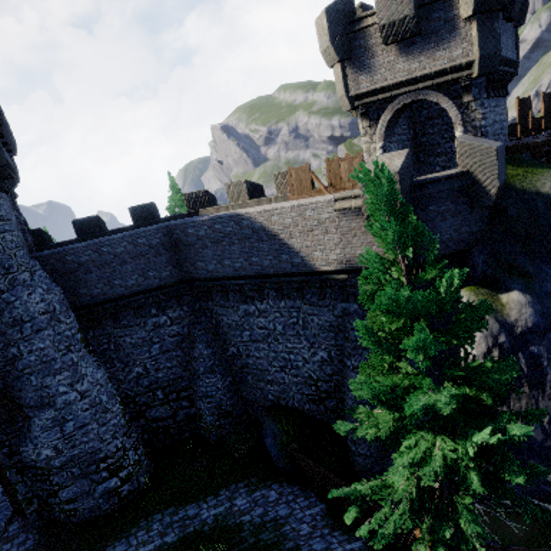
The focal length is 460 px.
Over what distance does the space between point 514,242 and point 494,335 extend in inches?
131

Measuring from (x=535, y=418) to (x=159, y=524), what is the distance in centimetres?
1409

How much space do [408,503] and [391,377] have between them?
3.12 meters

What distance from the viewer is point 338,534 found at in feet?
45.5

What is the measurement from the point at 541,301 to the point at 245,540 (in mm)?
12592

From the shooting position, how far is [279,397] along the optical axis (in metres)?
21.1

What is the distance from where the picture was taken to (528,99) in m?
24.1

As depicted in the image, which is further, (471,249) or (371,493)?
(471,249)

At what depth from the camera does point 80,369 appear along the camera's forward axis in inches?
740

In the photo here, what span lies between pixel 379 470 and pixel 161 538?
8.58 meters

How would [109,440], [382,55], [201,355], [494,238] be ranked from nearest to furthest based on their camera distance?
[494,238]
[382,55]
[109,440]
[201,355]

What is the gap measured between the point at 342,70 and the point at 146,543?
19410 mm

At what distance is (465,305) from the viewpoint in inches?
442

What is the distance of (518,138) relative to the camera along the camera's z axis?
2174 centimetres

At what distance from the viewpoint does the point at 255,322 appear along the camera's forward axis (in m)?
20.4

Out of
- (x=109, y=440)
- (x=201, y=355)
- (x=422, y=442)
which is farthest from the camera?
(x=201, y=355)

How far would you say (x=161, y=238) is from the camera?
817 inches

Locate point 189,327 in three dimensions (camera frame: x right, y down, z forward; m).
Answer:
(-4.05, 2.59, 22.21)

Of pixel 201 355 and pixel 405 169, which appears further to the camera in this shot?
pixel 201 355

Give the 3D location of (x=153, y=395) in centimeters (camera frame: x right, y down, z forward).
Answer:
(-592, 603, 2254)

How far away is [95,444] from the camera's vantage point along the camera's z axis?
1873 centimetres

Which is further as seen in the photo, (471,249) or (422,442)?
(471,249)

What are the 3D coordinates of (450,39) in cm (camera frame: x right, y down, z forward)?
(609, -805, 1621)
